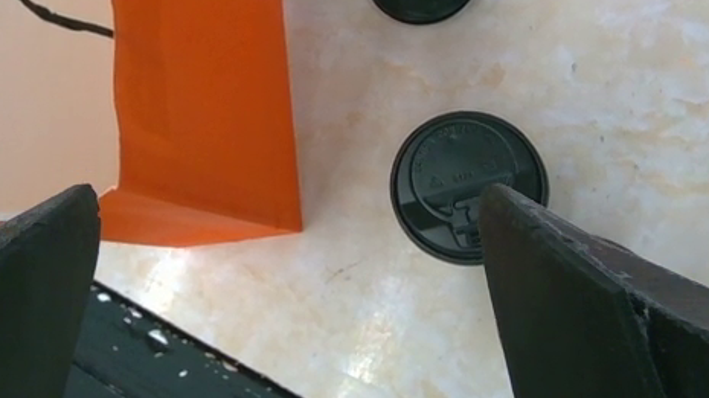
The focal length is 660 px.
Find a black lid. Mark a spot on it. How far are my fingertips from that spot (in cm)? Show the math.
Where the fingertips would meet: pixel (287, 194), depth ≈ 14.9 cm
Black lid: pixel (464, 153), depth ≈ 38.5 cm
Ahead = object depth − fingertip depth = 38.5 − 14.9 = 23.6 cm
Right of the fingertips ≈ 9.6 cm
Down from the fingertips ≈ 0.8 cm
Straight-line distance = √(ahead² + right² + down²) = √(23.6² + 9.6² + 0.8²) = 25.5 cm
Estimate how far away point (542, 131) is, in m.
0.486
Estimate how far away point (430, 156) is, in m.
0.390
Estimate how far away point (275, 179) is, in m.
0.473
